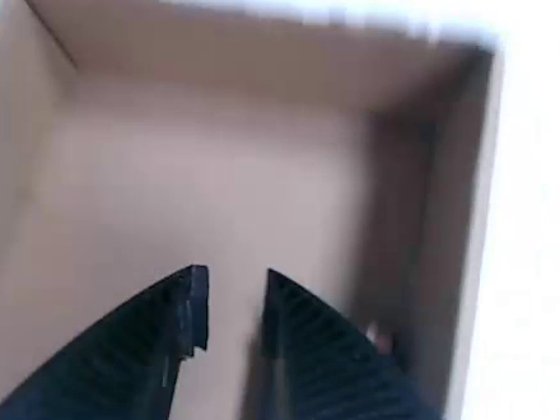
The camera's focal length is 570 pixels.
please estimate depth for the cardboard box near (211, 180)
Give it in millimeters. 200 millimeters
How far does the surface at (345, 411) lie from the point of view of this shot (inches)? 4 inches
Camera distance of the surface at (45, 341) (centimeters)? 19 centimeters
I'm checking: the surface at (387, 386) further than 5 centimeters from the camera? yes
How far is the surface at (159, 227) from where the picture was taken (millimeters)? 196 millimeters
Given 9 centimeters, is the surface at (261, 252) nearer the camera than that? no
